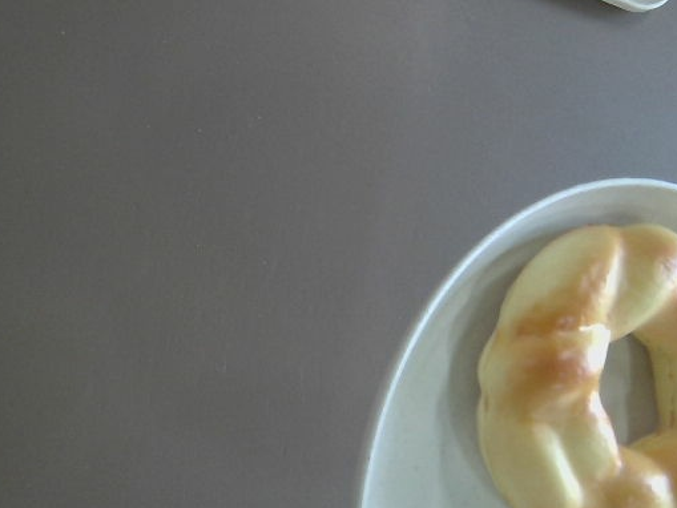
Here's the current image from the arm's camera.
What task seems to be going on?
No action is clearly under way; a ring-shaped bread is just sitting in a white dish.
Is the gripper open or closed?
Can't tell; no gripper is clearly visible.
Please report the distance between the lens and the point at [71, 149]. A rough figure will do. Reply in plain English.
Approximately 301 mm.
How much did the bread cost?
Can't tell from the photo.
